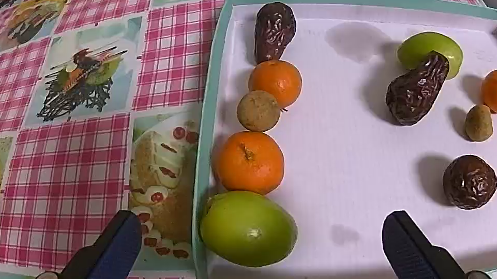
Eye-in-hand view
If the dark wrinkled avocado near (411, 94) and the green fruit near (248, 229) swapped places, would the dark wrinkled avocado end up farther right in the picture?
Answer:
No
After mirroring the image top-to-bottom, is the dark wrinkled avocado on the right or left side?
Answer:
Right
